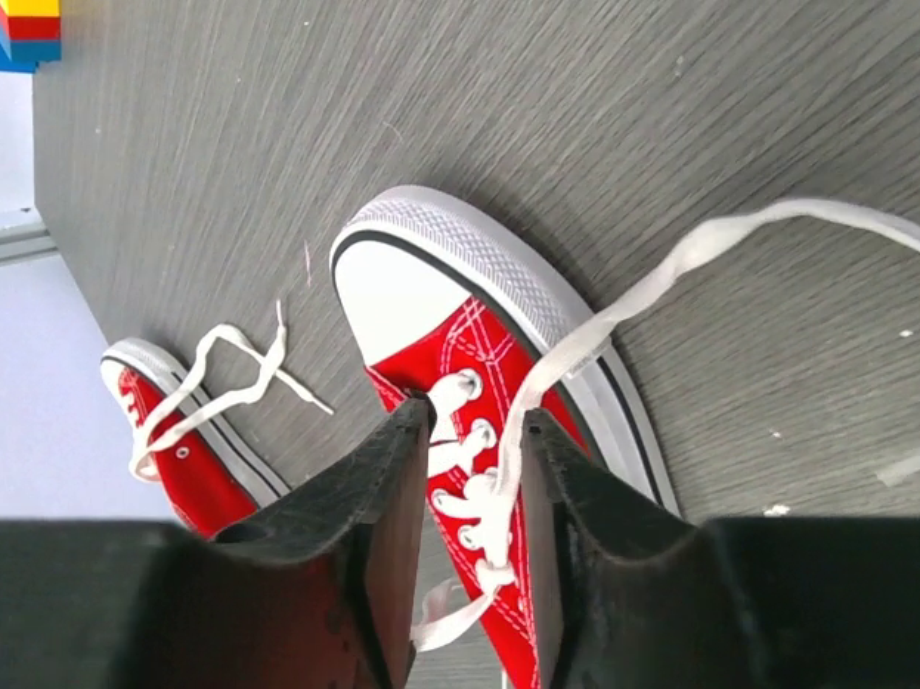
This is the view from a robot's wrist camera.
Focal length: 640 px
A vertical line starts at the photo's centre and slides sideways. To cross the red canvas sneaker at (192, 456) before reaching a side edge, which way should it slide, left or right? -> left
If the red canvas sneaker at (192, 456) rolls and bumps the red shoe at (461, 306), does the red shoe at (461, 306) get pushed right or left as the camera sees it? -> right
With a dark bar growing down from the image's top, would the red canvas sneaker at (192, 456) stay uncovered longer than the red shoe at (461, 306)? -> yes
